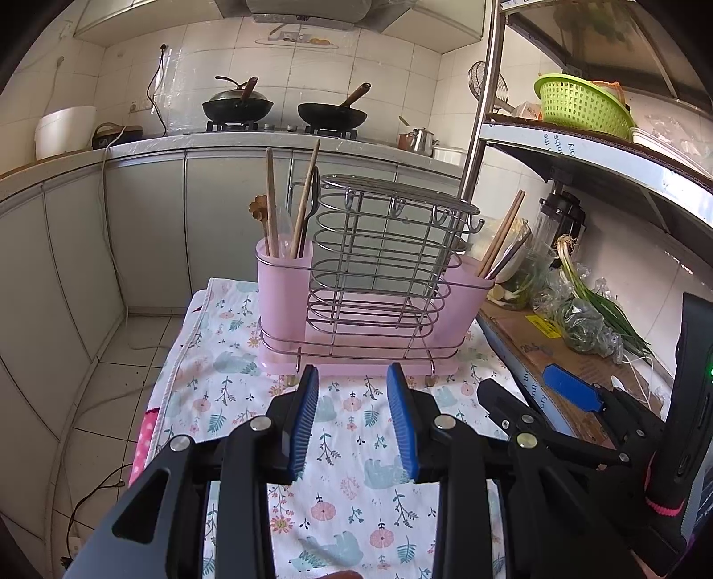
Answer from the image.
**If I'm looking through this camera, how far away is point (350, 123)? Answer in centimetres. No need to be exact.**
99 centimetres

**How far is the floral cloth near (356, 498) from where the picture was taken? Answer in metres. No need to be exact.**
0.22 metres

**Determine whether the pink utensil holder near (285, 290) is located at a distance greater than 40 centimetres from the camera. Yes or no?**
No

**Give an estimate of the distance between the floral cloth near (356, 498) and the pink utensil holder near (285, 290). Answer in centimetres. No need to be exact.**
22 centimetres

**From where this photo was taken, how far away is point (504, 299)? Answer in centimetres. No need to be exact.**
54 centimetres

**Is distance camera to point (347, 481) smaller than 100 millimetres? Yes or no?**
No

